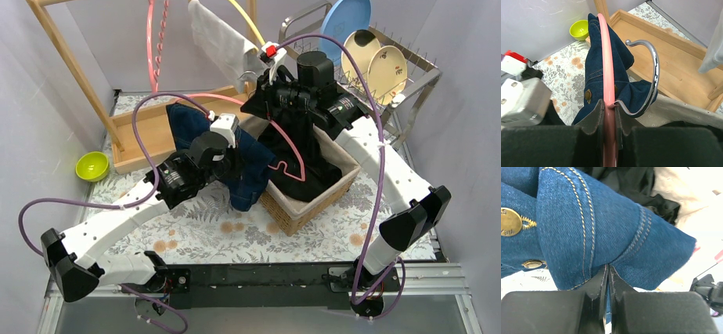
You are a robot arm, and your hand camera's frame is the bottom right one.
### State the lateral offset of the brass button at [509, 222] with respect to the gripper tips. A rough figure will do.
Left: 0.06 m

